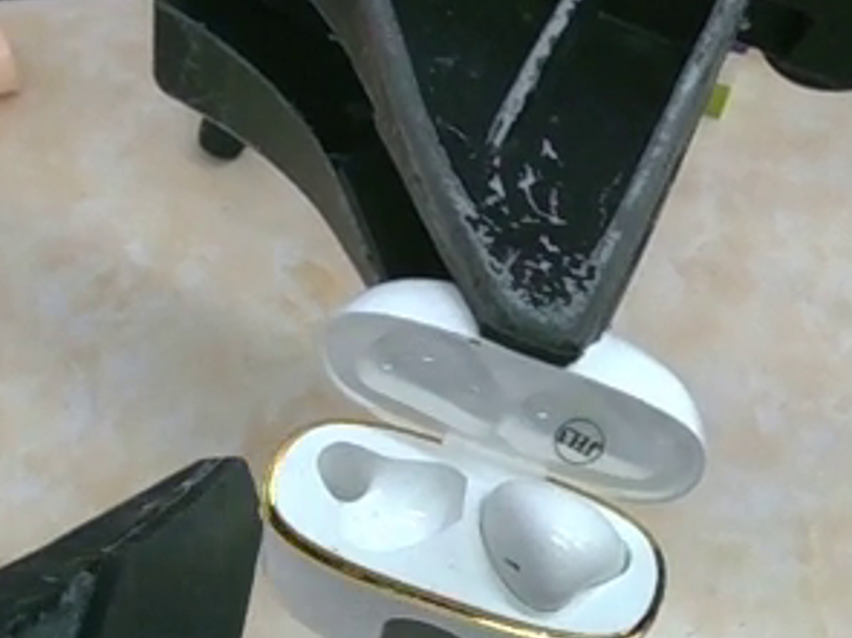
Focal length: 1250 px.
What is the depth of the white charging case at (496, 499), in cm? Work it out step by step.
True size ≈ 5.0 cm
Opposite edges: (298, 434), (663, 555)
Size in the image = sqrt((663 - 298)^2 + (555 - 434)^2) = 385 px
Distance from the camera = focal length * true size / size in the image = 1250 * 5.0 / 385 = 16.2 cm
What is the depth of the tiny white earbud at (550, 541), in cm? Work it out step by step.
True size ≈ 1.6 cm
Opposite edges: (511, 482), (583, 590)
Size in the image = sqrt((583 - 511)^2 + (590 - 482)^2) = 130 px
Distance from the camera = focal length * true size / size in the image = 1250 * 1.6 / 130 = 15.4 cm
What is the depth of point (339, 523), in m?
0.16
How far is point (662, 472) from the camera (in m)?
0.16
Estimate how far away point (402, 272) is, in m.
0.19
